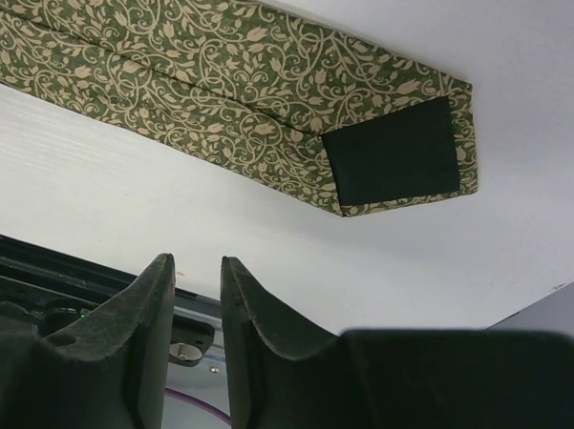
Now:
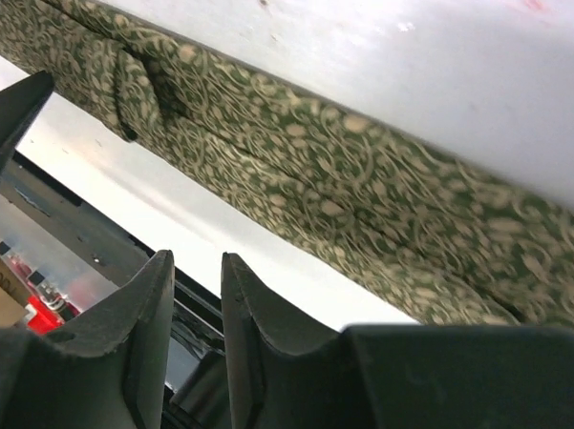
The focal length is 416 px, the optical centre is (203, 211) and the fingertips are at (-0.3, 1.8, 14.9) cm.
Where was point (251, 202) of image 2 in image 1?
[56, 84]
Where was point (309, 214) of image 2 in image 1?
[114, 77]
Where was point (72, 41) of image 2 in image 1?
out of view
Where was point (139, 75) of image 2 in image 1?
out of view
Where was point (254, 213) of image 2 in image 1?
[60, 96]
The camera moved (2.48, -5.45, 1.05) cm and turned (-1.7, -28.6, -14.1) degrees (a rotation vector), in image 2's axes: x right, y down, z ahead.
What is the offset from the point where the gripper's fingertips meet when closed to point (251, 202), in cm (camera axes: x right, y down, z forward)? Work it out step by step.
In image 1: (56, 84)
Lens distortion: small
Without the rotation = (56, 84) rotated by (1.7, 28.6, 14.1) degrees = (304, 68)
Parallax in y = 68 − 202 = -134 px
Pixels from centre = 68 − 211 = -143 px
Depth = (focal length × move down − pixels from centre × move ahead) ÷ parallax = (416 × (-5.45) − (-143) × 1.05) ÷ (-134) = (-2267.2 − (-150.15)) ÷ (-134) = -2117.05 ÷ (-134) = 15.8 cm
Right of the camera = (x − centre x) × depth ÷ focal length = (251 − 203) × 15.8 ÷ 416 = 1.8 cm
Down from the camera = (y − centre y) × depth ÷ focal length = (202 − 211) × 15.8 ÷ 416 = -0.3 cm
From the fingertips = (right, down, depth) − fingertips = (1.8, -0.3, 15.8) − (-0.3, 1.8, 14.9) = (2.1, -2.1, 0.9) cm
If I closed now, would that point be between the fingertips? no
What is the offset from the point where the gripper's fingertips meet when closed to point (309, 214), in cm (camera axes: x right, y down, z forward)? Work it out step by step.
In image 1: (114, 77)
Lens distortion: small
Without the rotation = (114, 77) rotated by (1.7, 28.6, 14.1) degrees = (364, 66)
Parallax in y = 66 − 214 = -148 px
Pixels from centre = 66 − 211 = -145 px
Depth = (focal length × move down − pixels from centre × move ahead) ÷ parallax = (416 × (-5.45) − (-145) × 1.05) ÷ (-148) = (-2267.2 − (-152.25)) ÷ (-148) = -2114.95 ÷ (-148) = 14.3 cm
Right of the camera = (x − centre x) × depth ÷ focal length = (309 − 203) × 14.3 ÷ 416 = 3.6 cm
Down from the camera = (y − centre y) × depth ÷ focal length = (214 − 211) × 14.3 ÷ 416 = 0.1 cm
From the fingertips = (right, down, depth) − fingertips = (3.6, 0.1, 14.3) − (-0.3, 1.8, 14.9) = (3.9, -1.7, -0.6) cm
If I closed now, would that point be between the fingertips? maybe
